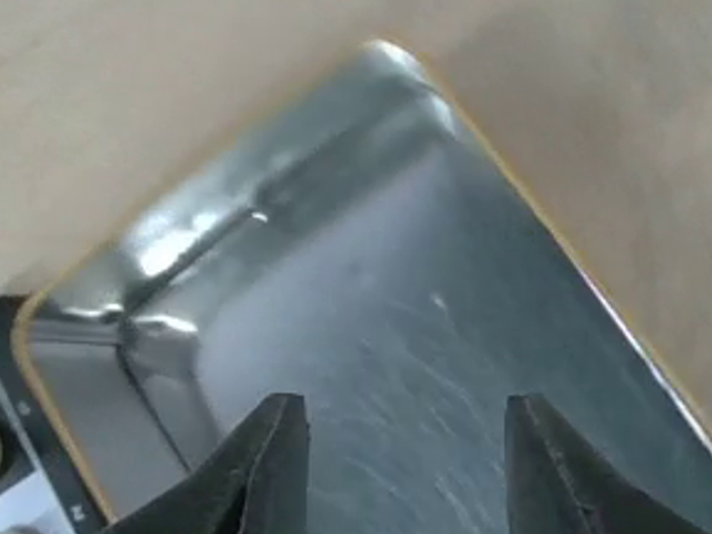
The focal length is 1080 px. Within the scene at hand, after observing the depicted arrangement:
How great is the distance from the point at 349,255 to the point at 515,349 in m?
0.05

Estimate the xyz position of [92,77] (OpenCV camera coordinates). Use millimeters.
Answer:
(-74, -53, 310)

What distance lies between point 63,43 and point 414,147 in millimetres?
110

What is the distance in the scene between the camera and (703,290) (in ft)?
0.84

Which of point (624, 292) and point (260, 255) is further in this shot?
point (260, 255)

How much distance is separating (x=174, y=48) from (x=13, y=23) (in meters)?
0.05

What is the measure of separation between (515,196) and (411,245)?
29 millimetres

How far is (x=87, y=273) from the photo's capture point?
10.16 inches

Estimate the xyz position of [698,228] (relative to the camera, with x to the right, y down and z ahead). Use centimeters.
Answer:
(8.4, -0.9, 25.8)

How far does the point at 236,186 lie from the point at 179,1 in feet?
0.23

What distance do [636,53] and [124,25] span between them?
0.14 m

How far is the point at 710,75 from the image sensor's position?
261 mm

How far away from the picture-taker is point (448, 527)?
266 mm

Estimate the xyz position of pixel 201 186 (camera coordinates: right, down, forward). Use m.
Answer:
(-0.036, -0.018, 0.253)

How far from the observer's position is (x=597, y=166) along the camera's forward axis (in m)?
0.27

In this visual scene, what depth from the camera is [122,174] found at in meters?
0.30

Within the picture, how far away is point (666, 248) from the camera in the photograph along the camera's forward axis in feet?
0.85

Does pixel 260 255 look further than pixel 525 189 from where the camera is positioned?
Yes

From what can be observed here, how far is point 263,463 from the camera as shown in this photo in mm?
113

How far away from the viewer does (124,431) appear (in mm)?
267
